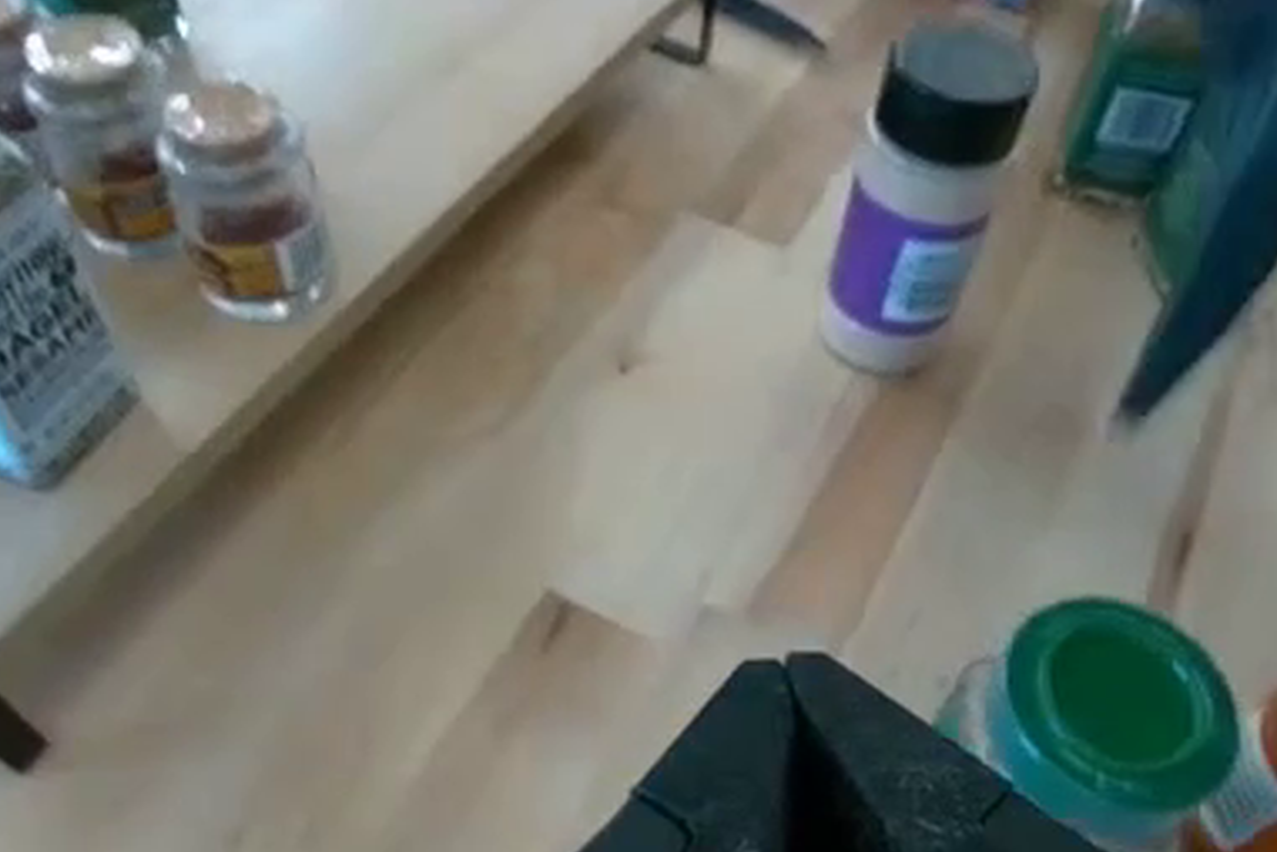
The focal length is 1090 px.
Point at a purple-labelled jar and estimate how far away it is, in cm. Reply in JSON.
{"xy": [956, 88], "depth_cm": 31.0}
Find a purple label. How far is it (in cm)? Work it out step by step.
Location: (899, 276)
Edge pixels: (838, 251), (964, 285)
Size in the image = sqrt((964 - 838)^2 + (285 - 251)^2) = 131 px
Actual size ≈ 4.4 cm
Distance from the camera = focal length * actual size / size in the image = 1090 * 4.4 / 131 = 36.6 cm
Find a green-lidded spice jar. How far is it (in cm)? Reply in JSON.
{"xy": [1090, 712], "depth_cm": 20.1}
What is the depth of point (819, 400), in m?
0.386
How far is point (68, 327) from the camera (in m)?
0.269
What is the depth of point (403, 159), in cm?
37.6
